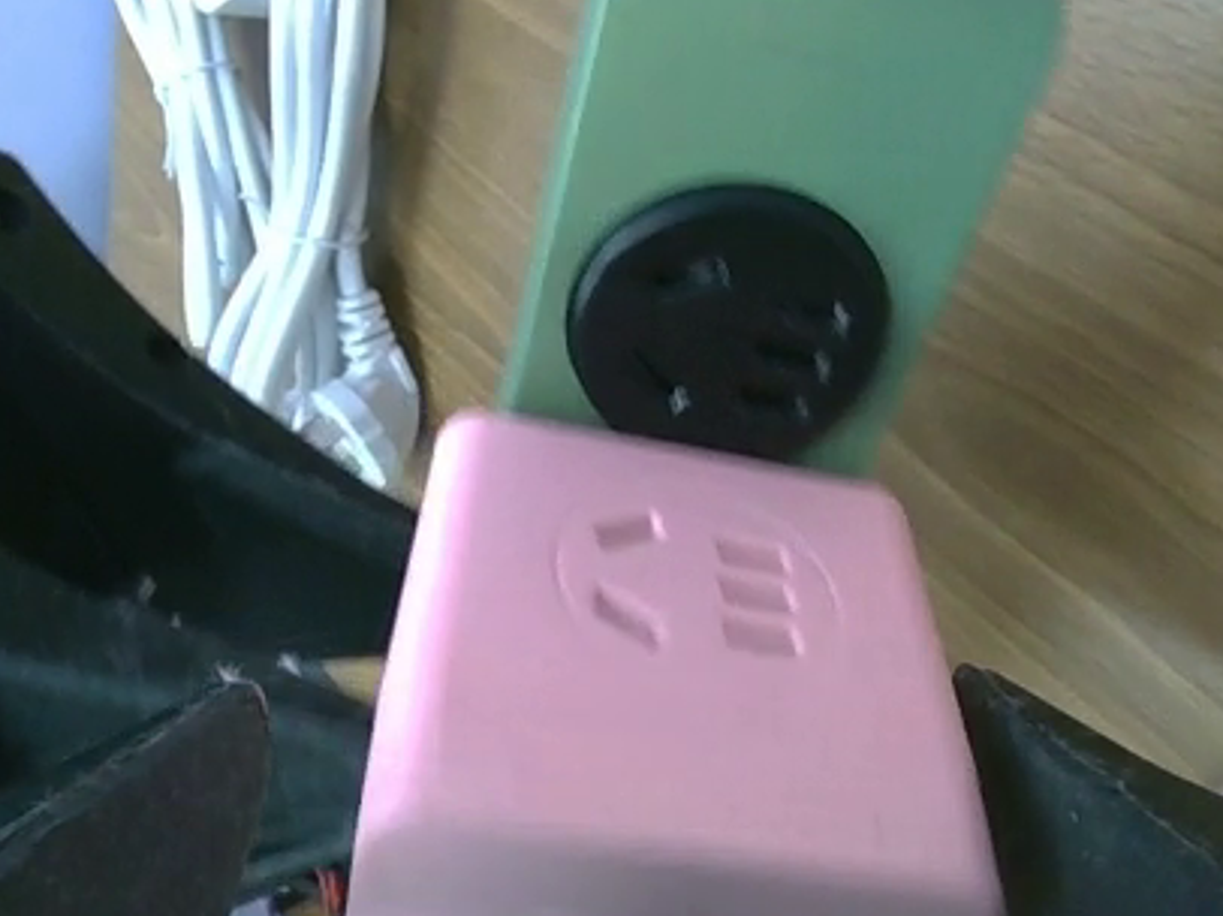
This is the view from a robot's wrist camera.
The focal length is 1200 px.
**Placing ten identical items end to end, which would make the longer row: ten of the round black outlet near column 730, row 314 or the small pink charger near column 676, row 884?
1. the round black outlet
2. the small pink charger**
2

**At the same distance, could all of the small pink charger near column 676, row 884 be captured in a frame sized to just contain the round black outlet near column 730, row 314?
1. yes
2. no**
2

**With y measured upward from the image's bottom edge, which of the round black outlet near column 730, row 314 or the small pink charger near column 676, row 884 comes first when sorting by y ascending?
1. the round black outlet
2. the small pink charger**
2

